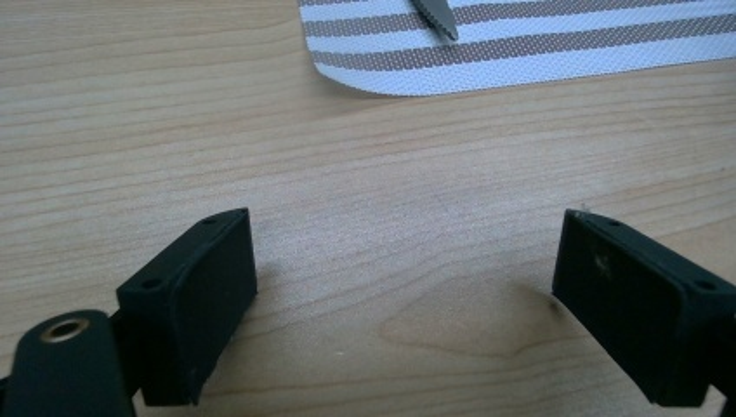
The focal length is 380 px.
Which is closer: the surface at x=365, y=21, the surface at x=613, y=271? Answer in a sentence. That's the surface at x=613, y=271.
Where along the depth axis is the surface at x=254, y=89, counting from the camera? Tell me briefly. Estimated at 5.4 in.
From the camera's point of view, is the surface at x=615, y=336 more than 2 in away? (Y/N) Y
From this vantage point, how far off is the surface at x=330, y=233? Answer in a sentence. That's 4.4 in.
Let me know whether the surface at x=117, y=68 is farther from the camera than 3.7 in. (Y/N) Y
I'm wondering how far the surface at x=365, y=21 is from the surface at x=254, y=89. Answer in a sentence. My estimate is 2.2 in.
